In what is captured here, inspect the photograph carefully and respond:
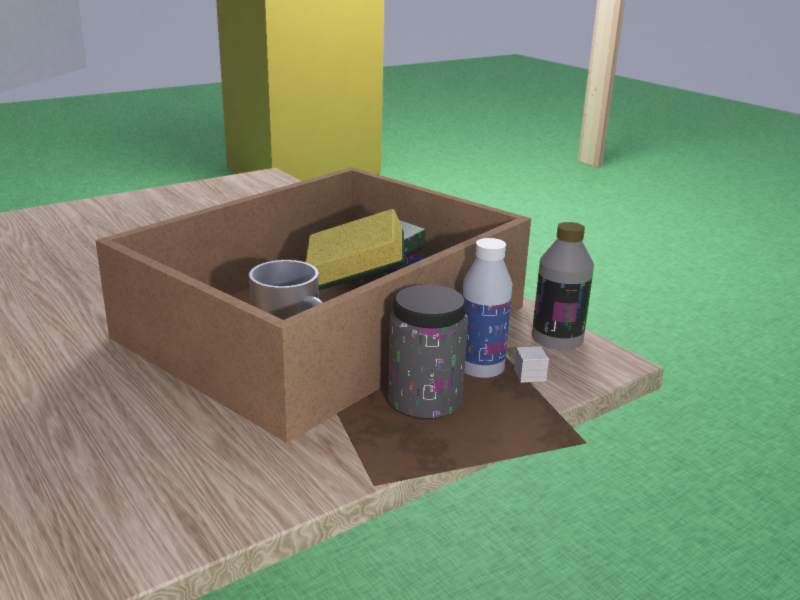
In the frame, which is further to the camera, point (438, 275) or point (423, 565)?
point (423, 565)

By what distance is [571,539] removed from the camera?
1.58 m

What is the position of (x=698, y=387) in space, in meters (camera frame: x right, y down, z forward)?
(0.764, 0.224, 2.104)

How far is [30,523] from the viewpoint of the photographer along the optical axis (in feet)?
2.16

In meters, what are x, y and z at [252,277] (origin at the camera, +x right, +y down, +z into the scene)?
(-0.152, -0.023, 0.847)

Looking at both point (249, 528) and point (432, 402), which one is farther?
point (432, 402)

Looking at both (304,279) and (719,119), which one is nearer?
(304,279)

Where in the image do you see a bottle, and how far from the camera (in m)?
(487, 309), 0.847 m

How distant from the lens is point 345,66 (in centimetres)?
340.0

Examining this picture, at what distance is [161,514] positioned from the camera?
26.48 inches

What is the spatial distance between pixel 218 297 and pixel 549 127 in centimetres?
408.9

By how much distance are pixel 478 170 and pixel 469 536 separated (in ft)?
8.13

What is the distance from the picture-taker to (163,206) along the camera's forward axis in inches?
53.21

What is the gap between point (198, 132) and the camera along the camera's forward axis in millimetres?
4297

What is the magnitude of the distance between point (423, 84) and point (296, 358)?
514.1 centimetres

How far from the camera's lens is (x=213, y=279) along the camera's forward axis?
1.02 m

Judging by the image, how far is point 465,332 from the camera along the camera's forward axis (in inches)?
30.86

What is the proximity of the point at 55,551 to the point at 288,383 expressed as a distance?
0.756 ft
